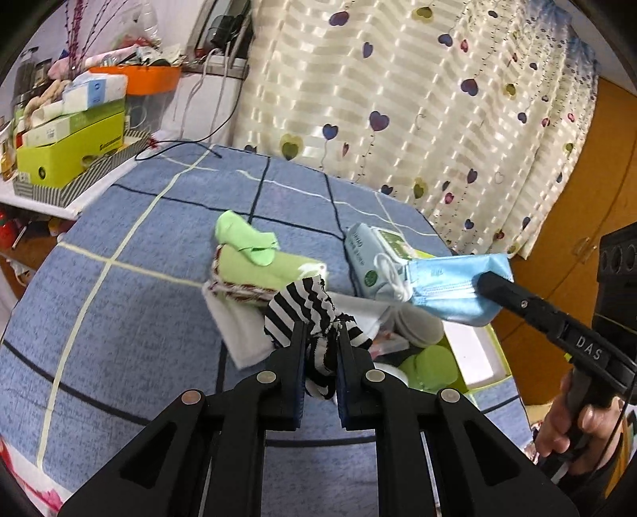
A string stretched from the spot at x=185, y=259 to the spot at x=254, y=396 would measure 0.253 meters.
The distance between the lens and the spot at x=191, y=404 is 0.060 meters.
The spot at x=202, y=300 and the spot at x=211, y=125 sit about 0.638 meters from each other.
